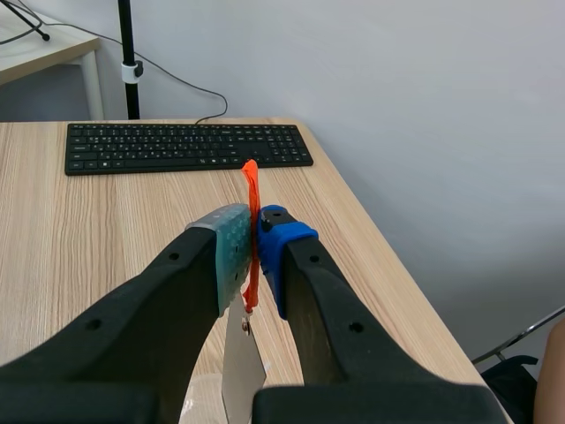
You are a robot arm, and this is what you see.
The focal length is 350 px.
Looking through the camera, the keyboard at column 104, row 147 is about 22 inches away.
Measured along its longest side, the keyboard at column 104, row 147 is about 16 inches.
